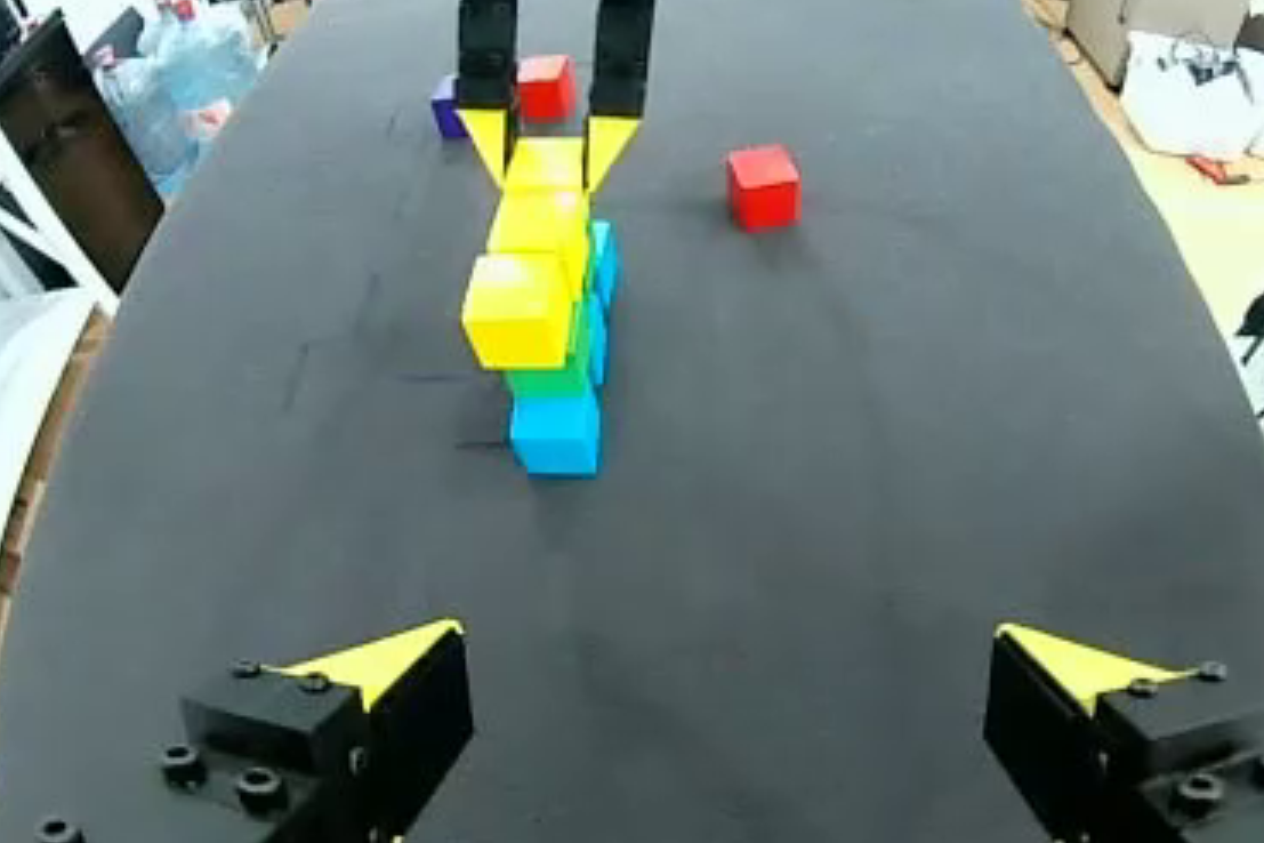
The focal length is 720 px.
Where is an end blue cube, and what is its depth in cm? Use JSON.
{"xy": [549, 426], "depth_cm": 27.5}
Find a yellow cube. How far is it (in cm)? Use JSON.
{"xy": [522, 303], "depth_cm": 23.9}
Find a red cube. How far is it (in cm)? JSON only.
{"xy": [765, 176], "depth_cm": 36.0}
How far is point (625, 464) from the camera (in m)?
0.300
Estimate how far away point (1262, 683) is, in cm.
22.8
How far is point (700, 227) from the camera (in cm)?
38.0
